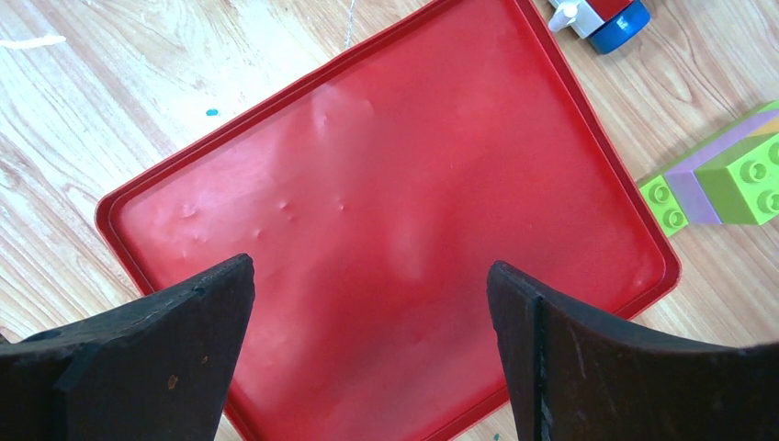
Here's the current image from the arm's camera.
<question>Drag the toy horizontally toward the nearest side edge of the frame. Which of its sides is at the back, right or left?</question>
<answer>Left</answer>
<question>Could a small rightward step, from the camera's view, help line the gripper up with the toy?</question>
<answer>Yes</answer>
